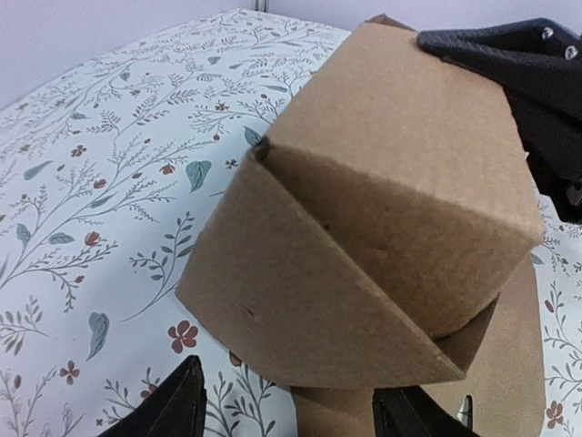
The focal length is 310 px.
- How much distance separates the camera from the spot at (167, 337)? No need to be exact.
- Roughly 0.14 meters from the viewpoint.
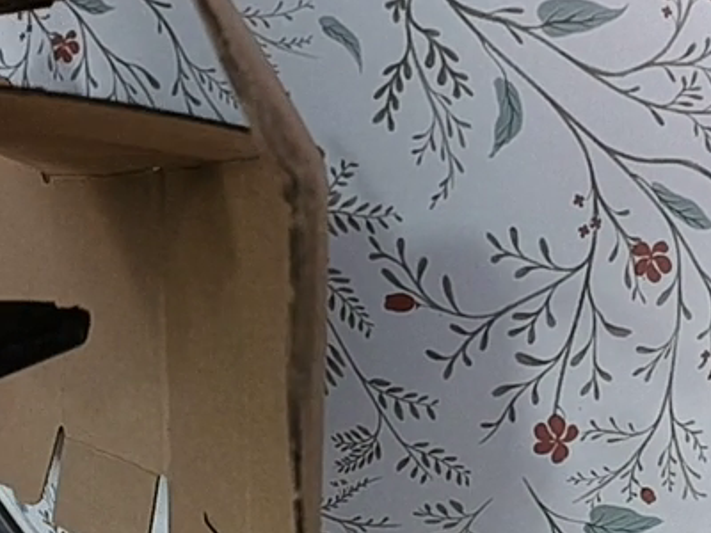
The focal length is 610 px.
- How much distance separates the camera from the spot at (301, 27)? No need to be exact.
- Roughly 0.21 meters from the viewpoint.
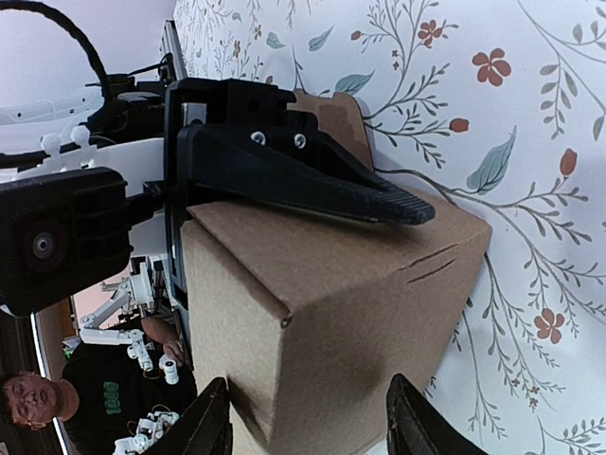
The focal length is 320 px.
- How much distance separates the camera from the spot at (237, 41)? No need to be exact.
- Roughly 0.28 meters from the viewpoint.
